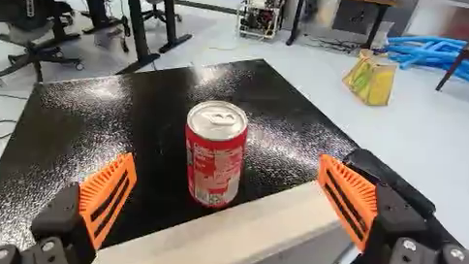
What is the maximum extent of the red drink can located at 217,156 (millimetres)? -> 114 mm
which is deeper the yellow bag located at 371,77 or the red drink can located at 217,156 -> the yellow bag
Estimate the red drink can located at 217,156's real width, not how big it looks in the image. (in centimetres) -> 5.2 cm
